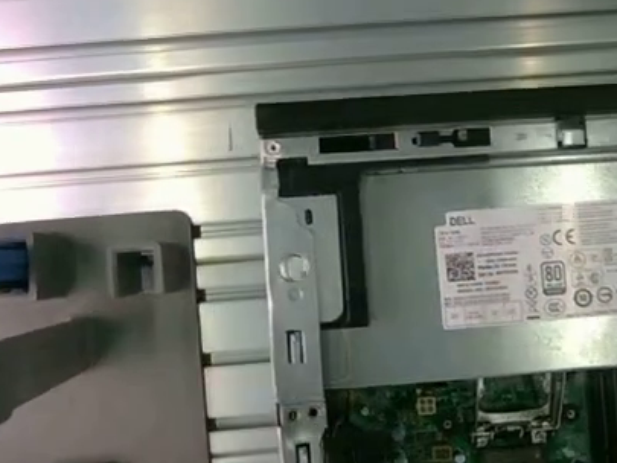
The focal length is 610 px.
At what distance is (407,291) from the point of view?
0.22 metres

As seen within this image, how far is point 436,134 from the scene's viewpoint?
21.0 centimetres

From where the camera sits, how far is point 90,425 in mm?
367

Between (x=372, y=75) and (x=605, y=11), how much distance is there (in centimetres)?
15.8

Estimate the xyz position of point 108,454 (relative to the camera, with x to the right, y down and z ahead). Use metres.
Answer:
(-0.121, 0.135, 0.367)

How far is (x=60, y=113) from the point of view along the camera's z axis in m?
0.38

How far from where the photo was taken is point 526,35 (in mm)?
385

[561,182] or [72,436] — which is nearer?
[561,182]

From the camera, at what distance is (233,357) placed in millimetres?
377

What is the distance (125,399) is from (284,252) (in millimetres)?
215

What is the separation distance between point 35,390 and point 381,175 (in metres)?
0.19

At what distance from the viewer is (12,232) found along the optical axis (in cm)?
37.4

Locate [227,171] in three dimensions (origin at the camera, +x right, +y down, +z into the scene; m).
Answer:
(-0.050, -0.038, 0.380)

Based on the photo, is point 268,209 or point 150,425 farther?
point 150,425

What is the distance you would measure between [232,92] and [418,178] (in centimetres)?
19.7

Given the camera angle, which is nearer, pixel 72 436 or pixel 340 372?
pixel 340 372

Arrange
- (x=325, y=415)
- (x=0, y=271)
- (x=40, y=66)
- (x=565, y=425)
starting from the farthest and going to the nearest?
1. (x=40, y=66)
2. (x=565, y=425)
3. (x=0, y=271)
4. (x=325, y=415)

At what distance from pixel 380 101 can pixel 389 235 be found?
0.05 meters

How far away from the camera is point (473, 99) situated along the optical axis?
8.22 inches

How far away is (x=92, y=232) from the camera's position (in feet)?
1.22

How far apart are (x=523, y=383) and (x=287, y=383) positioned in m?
0.21

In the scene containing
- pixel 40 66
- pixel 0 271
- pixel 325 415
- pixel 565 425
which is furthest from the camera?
pixel 40 66

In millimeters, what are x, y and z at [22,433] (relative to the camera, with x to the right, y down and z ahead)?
(-173, 122, 366)
